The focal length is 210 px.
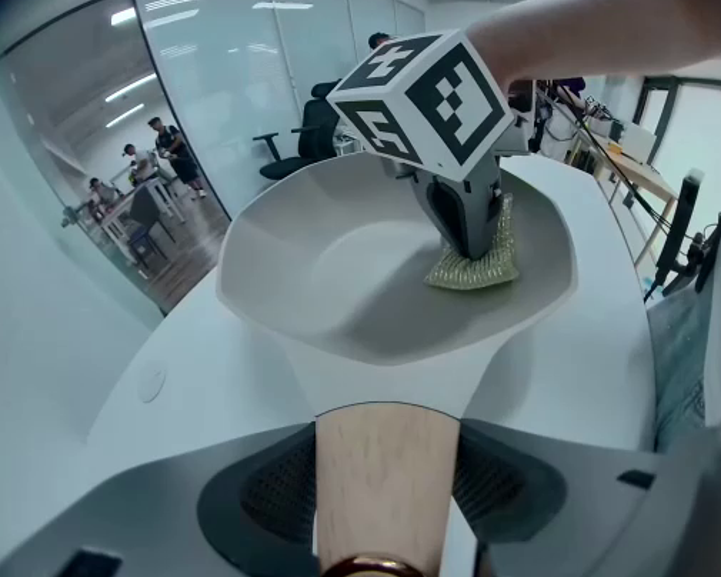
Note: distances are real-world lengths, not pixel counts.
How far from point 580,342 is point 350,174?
0.355 metres

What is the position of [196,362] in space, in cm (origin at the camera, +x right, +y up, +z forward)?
(-20.7, -8.6, 22.6)

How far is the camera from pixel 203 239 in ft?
7.297

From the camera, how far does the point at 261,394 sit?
187 millimetres

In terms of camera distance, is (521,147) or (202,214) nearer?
(521,147)

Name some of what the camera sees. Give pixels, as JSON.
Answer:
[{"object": "stiff wooden handle", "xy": [386, 489]}]

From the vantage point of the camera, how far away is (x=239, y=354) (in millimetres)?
222

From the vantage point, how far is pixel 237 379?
20.3cm

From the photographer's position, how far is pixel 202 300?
0.969ft

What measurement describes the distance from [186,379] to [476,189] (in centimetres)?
36.4

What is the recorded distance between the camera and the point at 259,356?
21.6cm

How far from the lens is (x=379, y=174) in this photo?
0.299m

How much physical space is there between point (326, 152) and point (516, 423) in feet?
6.983

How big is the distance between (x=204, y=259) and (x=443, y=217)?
2.370m

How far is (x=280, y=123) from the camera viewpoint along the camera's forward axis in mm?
1851

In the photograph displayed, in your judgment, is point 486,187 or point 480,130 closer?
point 480,130

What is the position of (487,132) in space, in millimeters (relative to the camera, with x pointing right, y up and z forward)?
(72, 95, 101)

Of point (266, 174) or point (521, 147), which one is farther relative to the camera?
point (266, 174)
